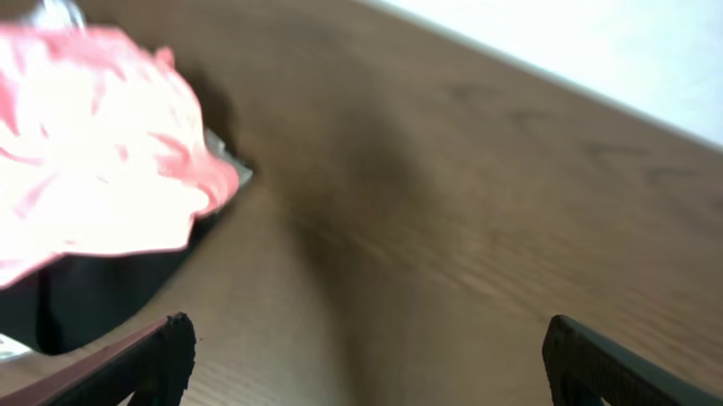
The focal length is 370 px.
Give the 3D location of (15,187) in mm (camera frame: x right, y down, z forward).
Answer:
(-225, -11, 234)

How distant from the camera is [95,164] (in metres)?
0.25

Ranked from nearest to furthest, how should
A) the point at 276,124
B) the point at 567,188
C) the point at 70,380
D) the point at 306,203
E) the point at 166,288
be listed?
the point at 70,380, the point at 166,288, the point at 306,203, the point at 276,124, the point at 567,188

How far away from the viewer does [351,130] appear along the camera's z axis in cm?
43.1

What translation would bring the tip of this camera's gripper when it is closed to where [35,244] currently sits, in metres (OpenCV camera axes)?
(-0.216, -0.007, 0.145)

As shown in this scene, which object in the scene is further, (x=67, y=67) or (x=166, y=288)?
(x=166, y=288)

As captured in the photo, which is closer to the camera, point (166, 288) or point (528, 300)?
point (166, 288)

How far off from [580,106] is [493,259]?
283 mm

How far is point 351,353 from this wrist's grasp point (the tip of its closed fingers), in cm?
26.8

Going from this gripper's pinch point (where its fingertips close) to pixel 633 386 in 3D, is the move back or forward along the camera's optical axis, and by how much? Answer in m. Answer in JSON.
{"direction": "back", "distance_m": 0.031}

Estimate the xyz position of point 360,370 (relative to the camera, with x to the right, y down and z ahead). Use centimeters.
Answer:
(-0.3, 15.3, 33.7)

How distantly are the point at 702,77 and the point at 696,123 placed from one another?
8.6 centimetres

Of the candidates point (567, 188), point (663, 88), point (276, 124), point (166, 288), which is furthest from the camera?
point (663, 88)

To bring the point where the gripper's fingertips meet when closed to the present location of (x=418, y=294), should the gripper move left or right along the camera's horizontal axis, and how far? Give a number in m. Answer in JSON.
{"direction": "right", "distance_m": 0.056}

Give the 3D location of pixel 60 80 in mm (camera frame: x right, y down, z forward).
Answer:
(-218, -89, 261)

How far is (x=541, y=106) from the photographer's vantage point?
503 millimetres

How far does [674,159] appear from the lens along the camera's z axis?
20.24 inches

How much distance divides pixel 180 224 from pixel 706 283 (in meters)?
0.59

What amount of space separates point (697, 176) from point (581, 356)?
60.9 centimetres

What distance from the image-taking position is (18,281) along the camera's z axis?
24.7 centimetres

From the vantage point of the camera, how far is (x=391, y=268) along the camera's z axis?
378mm

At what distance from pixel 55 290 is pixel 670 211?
663mm

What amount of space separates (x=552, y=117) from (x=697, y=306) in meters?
0.28

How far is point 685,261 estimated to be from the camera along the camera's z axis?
1.486ft

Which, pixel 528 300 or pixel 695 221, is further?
pixel 695 221

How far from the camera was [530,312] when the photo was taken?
1.277 ft

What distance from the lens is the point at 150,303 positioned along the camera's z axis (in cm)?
32.4
